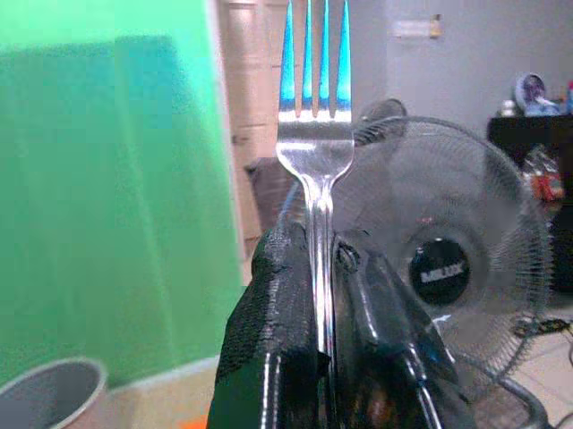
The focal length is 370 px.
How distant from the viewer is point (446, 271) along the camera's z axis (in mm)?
495

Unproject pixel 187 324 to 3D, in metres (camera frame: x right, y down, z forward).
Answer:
(-0.115, 0.126, 0.413)

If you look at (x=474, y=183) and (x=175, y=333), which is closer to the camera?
(x=175, y=333)

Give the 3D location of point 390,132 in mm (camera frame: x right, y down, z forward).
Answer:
(145, -117, 519)

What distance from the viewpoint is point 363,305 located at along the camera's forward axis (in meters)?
0.062

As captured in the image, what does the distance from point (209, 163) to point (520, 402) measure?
0.631 metres

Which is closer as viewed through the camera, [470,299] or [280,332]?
[280,332]

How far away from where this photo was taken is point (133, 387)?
398 millimetres

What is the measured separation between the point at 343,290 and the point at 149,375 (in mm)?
416

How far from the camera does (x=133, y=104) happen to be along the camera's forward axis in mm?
340

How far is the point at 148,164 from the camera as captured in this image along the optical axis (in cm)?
35.9

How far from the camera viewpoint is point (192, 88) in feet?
1.165

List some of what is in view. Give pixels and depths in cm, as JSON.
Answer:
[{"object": "silver fork", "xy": [313, 133], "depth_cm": 11.4}]

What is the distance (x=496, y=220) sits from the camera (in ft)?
1.771

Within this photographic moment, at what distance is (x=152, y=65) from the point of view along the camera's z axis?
337 mm

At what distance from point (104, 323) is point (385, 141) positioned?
417mm

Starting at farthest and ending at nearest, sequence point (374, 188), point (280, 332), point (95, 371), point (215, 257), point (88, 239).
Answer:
point (374, 188) > point (215, 257) > point (88, 239) > point (95, 371) > point (280, 332)

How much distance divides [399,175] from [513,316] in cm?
28.9
